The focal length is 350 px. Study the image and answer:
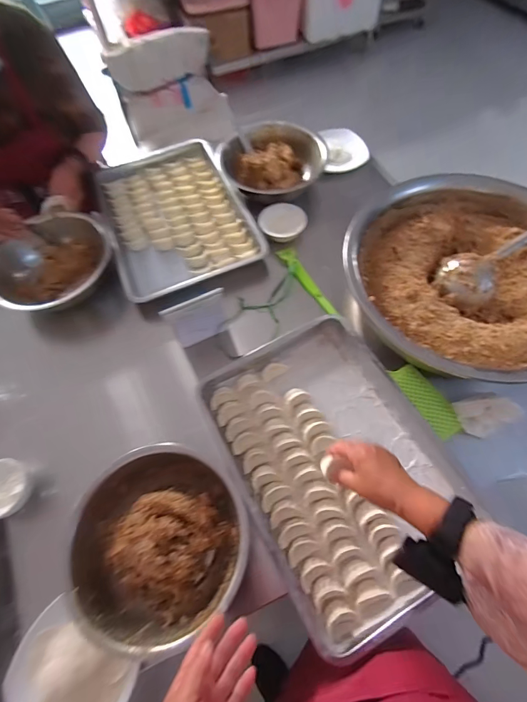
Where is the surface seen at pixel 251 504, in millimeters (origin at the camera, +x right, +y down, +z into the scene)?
(-19, 254, 584)

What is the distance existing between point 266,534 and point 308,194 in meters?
0.929

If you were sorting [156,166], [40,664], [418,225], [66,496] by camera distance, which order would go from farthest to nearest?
[156,166]
[418,225]
[66,496]
[40,664]

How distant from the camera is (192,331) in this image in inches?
31.92

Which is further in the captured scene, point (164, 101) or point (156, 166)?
point (164, 101)

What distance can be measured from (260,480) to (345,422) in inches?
7.89

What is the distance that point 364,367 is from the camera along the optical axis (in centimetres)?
71.4

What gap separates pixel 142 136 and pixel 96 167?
46.7 cm

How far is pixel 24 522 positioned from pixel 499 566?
0.765m

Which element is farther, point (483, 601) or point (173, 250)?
point (173, 250)

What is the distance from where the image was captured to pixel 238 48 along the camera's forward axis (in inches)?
87.05

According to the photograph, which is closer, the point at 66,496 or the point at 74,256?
the point at 66,496

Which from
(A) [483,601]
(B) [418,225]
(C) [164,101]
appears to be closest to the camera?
(A) [483,601]

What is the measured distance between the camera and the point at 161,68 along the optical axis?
4.091 ft

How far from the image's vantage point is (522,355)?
0.611 metres

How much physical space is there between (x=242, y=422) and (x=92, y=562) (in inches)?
12.90

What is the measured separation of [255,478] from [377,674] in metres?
0.311

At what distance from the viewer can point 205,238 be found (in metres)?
0.901

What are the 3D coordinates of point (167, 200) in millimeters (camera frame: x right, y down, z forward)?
(-262, -411, 964)

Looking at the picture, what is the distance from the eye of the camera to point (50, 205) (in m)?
0.883

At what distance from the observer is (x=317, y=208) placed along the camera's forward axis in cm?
106.1

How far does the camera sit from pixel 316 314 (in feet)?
2.621

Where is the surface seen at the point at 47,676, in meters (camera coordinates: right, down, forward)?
(-0.327, 0.492, 0.535)
